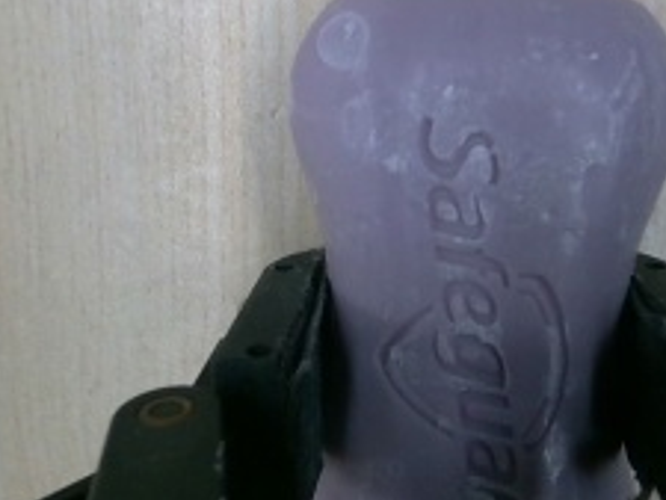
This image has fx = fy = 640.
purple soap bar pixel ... x=486, y=267
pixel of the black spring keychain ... no black spring keychain visible
